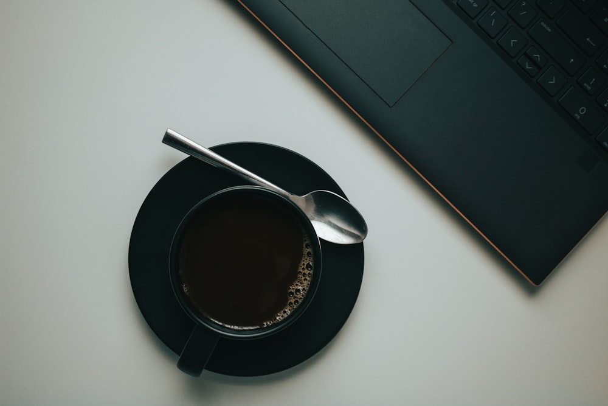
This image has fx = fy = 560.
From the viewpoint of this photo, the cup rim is 348 mm away.
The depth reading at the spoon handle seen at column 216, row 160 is 371 mm.
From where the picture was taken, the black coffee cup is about 365 mm away.
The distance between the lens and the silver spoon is 382 mm.
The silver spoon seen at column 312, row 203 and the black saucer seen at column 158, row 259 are 110 mm apart.
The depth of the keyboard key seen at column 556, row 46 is 382 mm.
